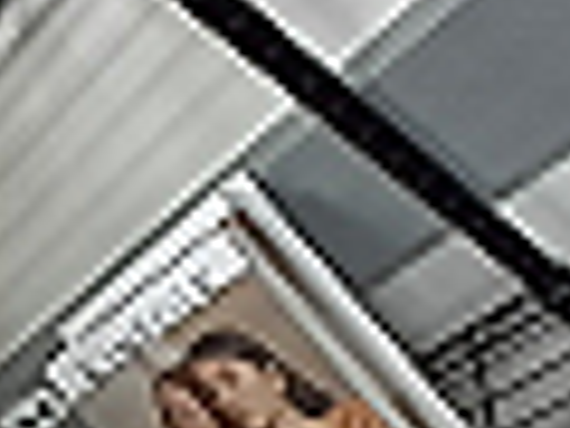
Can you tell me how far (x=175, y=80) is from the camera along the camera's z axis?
0.53 meters

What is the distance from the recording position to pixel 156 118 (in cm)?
54.1

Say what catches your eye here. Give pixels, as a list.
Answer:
- shelf posts (299, 52)

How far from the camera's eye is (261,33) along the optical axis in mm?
429

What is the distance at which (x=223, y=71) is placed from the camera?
52.0 cm

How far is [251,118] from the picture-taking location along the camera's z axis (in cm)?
53.4
